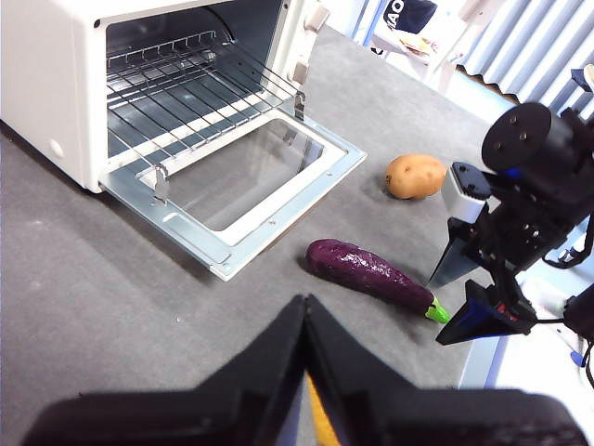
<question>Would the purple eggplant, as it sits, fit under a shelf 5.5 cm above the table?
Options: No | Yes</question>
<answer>Yes</answer>
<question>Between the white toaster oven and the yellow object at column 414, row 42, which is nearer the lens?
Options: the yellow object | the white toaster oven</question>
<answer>the white toaster oven</answer>
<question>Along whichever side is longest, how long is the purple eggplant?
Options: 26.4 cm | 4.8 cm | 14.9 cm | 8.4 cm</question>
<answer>14.9 cm</answer>
